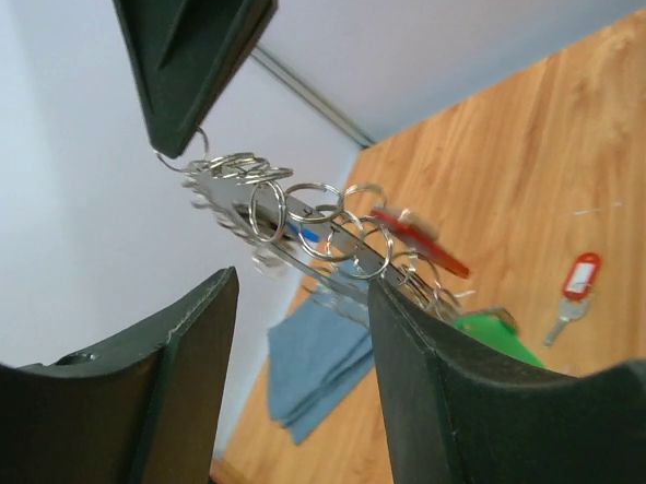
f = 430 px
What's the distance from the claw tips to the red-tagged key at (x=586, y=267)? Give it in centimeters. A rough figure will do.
Approximately 34 cm

